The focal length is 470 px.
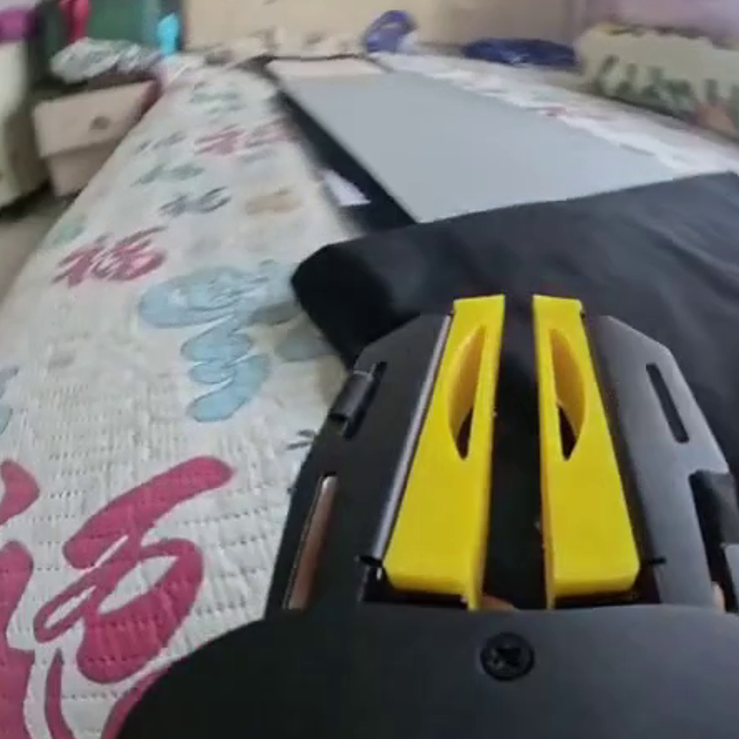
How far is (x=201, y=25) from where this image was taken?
102.19 inches

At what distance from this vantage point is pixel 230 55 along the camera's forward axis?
2.29 meters

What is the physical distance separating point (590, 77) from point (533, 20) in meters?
1.66

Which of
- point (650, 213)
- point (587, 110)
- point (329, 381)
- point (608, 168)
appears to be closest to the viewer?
point (329, 381)

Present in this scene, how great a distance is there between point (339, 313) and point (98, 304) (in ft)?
1.11

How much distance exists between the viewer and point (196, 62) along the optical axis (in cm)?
233.1

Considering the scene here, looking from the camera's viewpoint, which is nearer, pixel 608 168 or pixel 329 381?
pixel 329 381

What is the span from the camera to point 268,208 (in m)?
0.77

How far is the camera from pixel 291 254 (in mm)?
651

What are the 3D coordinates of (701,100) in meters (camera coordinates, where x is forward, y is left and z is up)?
(1.335, -1.289, 1.081)

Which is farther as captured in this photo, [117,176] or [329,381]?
[117,176]

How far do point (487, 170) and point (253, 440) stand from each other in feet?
2.33

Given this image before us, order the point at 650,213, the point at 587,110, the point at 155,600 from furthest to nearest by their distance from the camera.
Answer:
the point at 587,110, the point at 650,213, the point at 155,600

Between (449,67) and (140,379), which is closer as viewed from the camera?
(140,379)

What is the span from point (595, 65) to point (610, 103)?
0.47 meters

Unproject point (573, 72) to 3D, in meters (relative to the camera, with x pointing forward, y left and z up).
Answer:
(2.456, -1.251, 1.959)

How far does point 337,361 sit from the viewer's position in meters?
0.48

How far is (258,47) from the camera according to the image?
2347mm

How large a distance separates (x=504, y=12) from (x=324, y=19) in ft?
4.74

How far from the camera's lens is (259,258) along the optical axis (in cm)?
64.8

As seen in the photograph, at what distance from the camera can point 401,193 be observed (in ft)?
2.51

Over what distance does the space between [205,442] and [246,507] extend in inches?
3.17

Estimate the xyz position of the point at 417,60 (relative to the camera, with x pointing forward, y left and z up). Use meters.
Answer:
(2.447, -0.190, 1.847)
